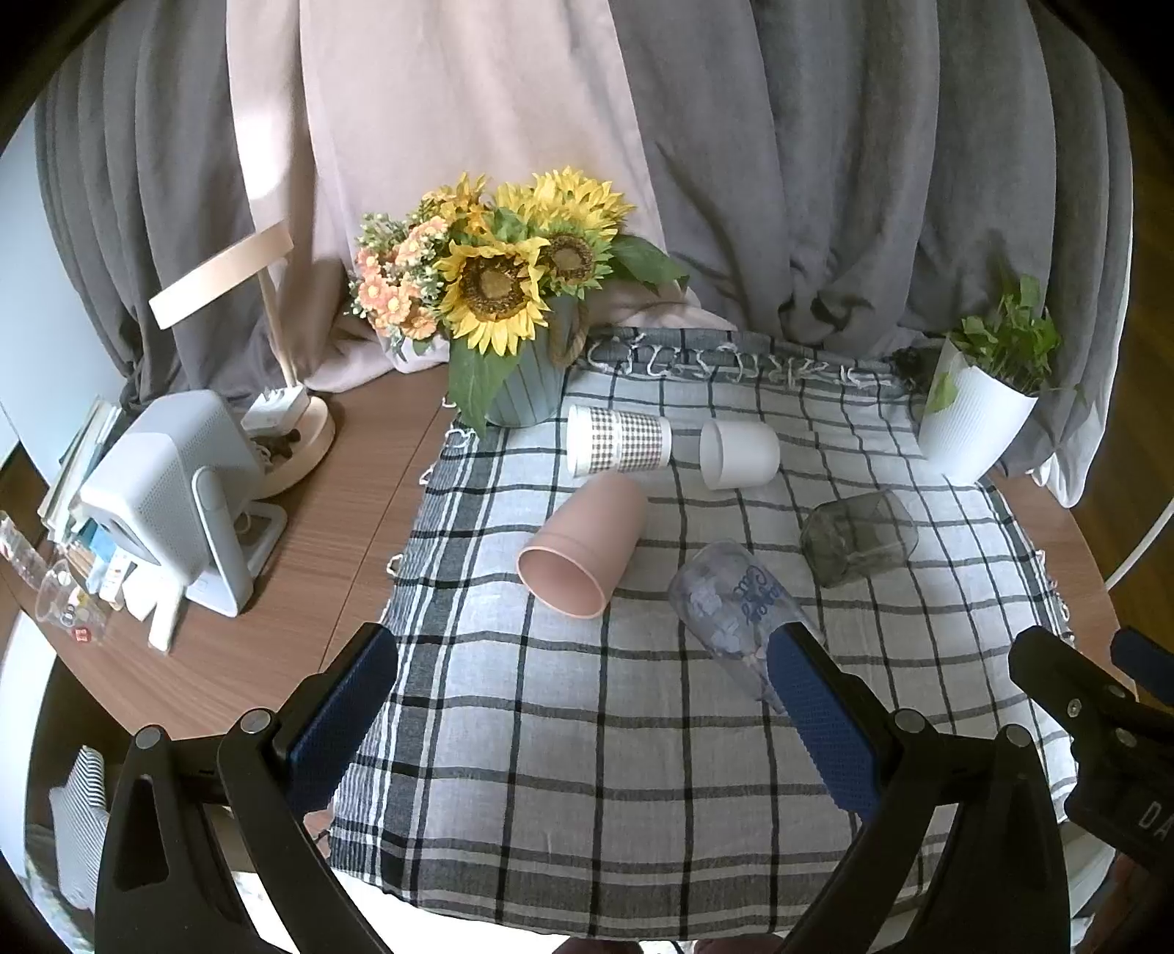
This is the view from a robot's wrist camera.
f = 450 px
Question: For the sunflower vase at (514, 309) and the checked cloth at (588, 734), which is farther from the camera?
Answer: Looks like the sunflower vase.

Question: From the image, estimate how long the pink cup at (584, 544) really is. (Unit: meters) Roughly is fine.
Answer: I'd say 0.12 meters.

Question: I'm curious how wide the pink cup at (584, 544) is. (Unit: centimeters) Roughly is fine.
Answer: Around 7 centimeters across.

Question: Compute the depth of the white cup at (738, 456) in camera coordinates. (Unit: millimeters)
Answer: Estimated at 383 millimeters.

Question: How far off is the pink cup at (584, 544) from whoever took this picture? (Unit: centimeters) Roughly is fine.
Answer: 31 centimeters, roughly.

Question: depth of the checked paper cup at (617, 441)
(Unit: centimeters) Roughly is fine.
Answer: Looks like 41 centimeters.

